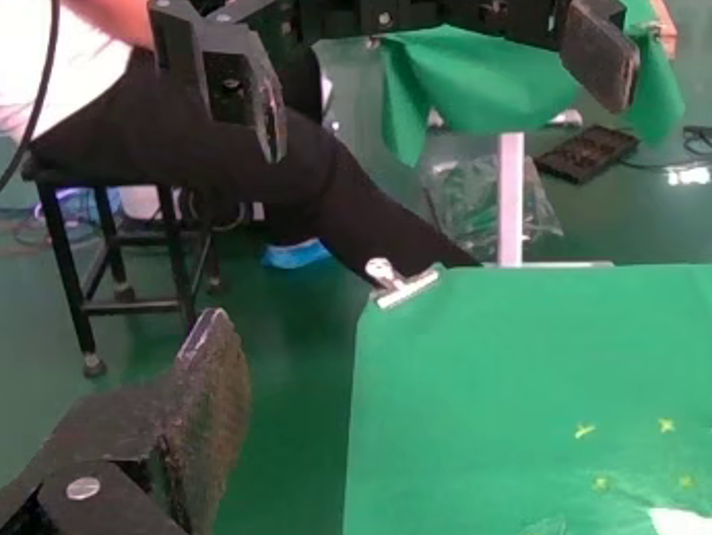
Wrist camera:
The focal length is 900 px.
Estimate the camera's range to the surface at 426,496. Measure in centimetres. 66.3 cm
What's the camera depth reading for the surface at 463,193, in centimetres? 247.6 cm
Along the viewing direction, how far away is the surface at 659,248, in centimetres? 214.3 cm
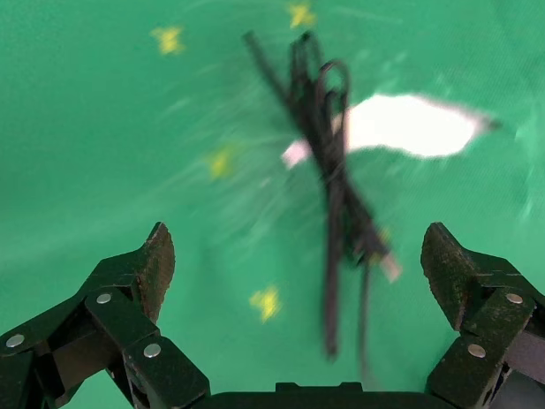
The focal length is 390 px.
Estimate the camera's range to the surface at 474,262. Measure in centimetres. 11.6 cm
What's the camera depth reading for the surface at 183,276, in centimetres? 20.2 cm
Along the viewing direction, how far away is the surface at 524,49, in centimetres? 20.7 cm
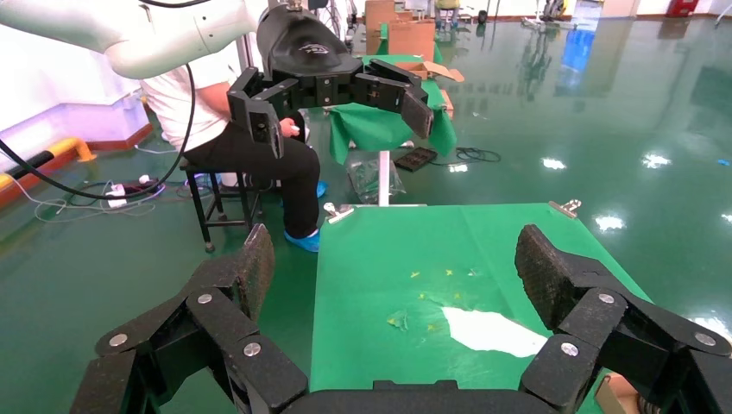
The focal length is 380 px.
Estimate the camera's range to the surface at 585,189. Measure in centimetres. 225.1 cm
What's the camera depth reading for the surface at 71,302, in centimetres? 149.3 cm
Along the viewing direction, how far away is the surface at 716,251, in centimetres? 177.5 cm
